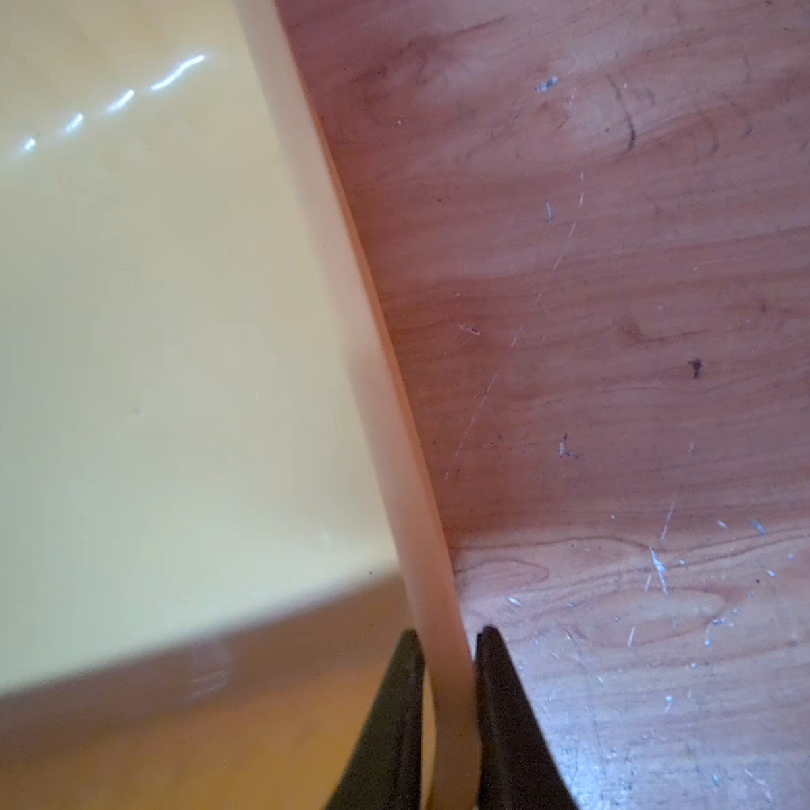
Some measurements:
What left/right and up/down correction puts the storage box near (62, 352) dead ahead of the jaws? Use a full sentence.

The sideways and vertical offset from the gripper's axis to the storage box near (62, 352) is 13.8 centimeters left and 3.0 centimeters up.

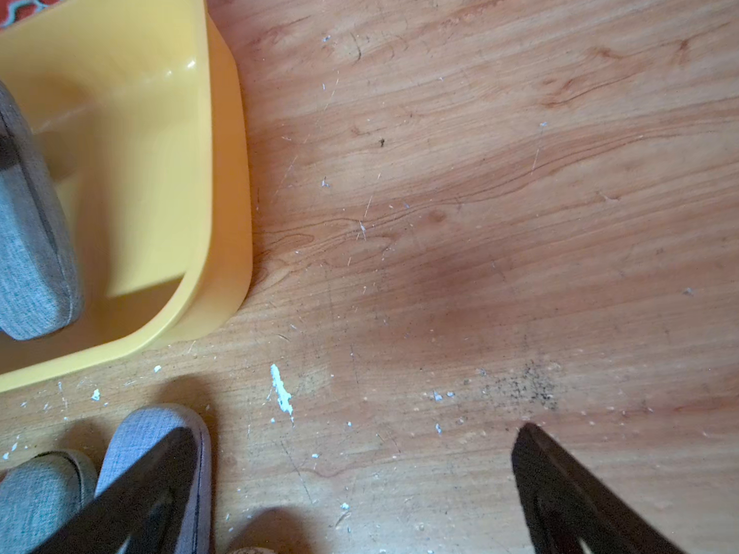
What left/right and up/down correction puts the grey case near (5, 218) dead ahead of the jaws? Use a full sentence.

The sideways and vertical offset from the gripper's axis to the grey case near (5, 218) is 22.5 centimeters left and 1.1 centimeters up.

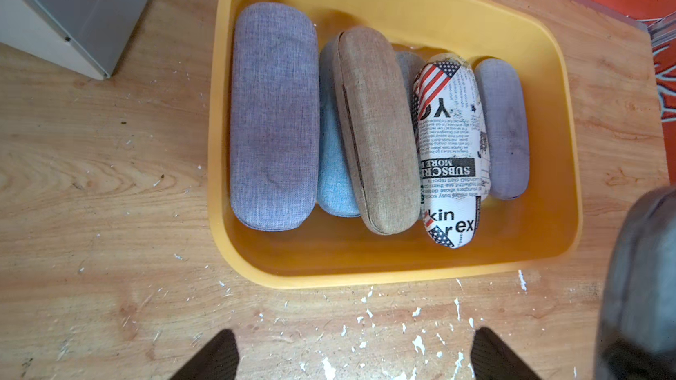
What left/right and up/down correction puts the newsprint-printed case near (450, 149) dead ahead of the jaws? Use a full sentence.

The sideways and vertical offset from the gripper's axis to the newsprint-printed case near (450, 149) is 8.7 centimeters right and 0.8 centimeters up.

